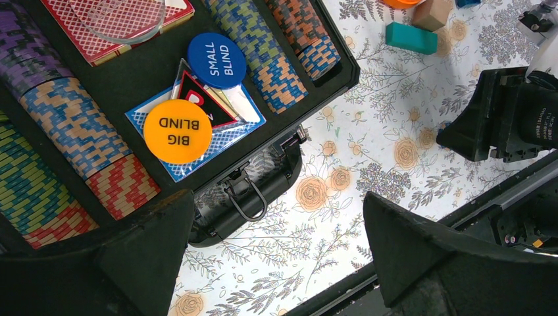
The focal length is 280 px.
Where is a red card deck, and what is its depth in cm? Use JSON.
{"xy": [80, 33], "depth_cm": 20.1}
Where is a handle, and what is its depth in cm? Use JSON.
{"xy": [247, 197], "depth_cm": 28.2}
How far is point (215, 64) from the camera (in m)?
0.223
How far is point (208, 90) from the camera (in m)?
0.225
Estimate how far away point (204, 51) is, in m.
0.221
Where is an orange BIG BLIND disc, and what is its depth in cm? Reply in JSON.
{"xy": [177, 131], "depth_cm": 21.0}
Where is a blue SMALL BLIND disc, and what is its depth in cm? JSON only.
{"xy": [216, 60], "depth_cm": 22.4}
